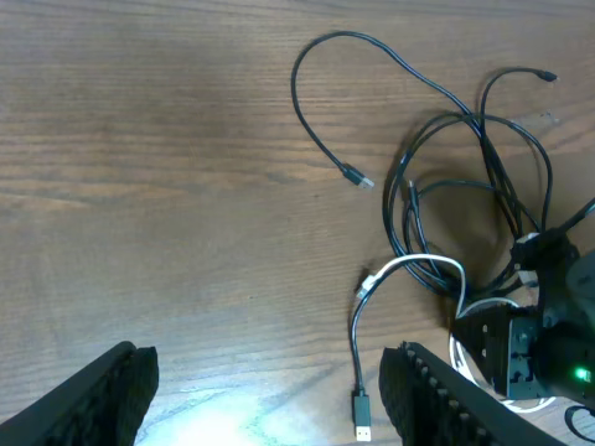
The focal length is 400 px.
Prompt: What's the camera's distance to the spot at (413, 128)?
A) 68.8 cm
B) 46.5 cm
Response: B

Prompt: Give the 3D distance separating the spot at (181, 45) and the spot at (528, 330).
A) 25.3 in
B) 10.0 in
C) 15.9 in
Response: C

